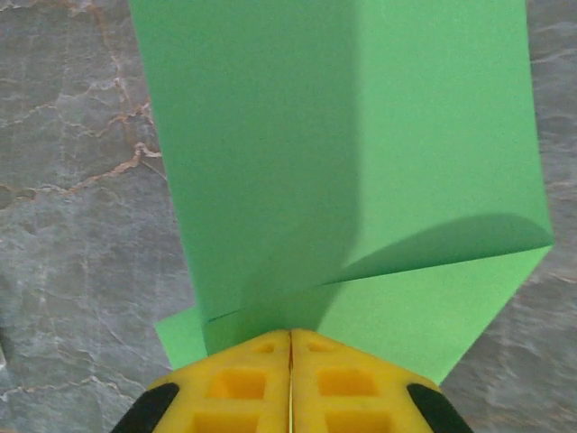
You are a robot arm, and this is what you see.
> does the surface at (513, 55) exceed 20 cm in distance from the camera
nope
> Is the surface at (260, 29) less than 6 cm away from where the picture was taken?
nope
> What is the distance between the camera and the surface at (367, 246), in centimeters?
about 10.6 cm
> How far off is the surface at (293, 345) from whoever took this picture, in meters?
about 0.079 m
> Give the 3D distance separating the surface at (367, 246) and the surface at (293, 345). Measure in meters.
about 0.040 m
